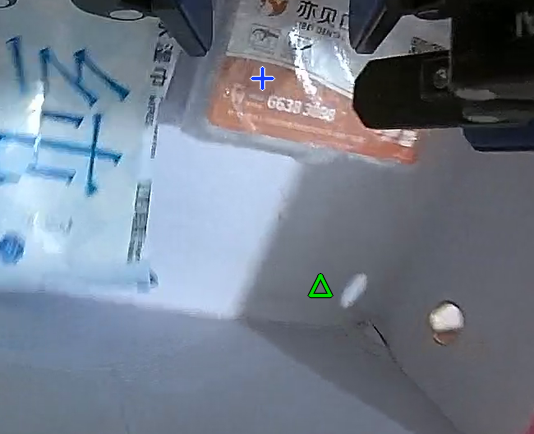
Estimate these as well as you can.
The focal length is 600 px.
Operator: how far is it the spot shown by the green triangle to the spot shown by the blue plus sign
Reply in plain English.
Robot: That's roughly 0.11 m.
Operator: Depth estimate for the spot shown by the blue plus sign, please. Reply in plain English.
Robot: Looks like 0.17 m.
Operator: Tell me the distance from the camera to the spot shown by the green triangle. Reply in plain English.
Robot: Looks like 0.26 m.
